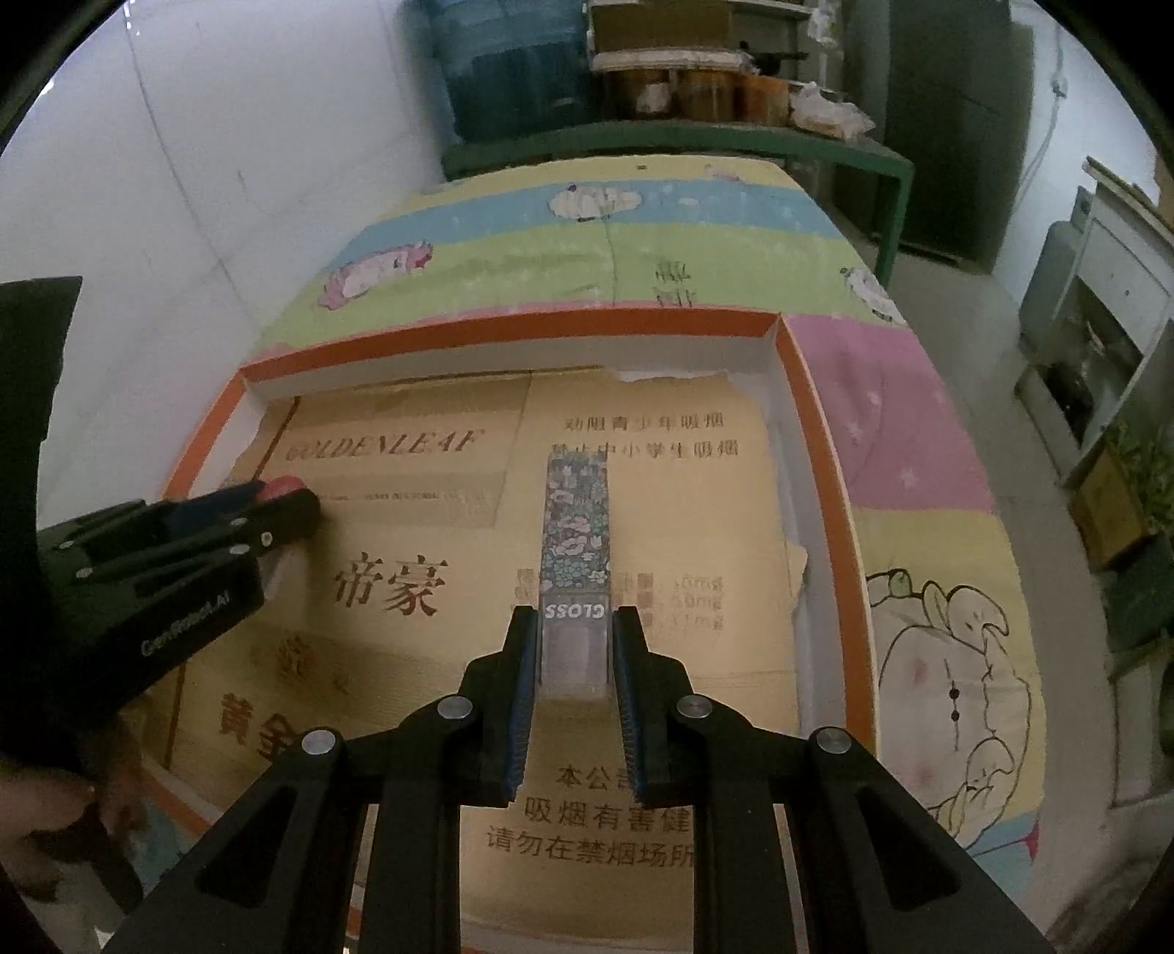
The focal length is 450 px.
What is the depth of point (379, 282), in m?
0.31
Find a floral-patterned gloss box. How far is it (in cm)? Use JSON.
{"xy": [577, 531], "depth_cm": 13.1}
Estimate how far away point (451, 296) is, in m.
0.27
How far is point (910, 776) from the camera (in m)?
0.09
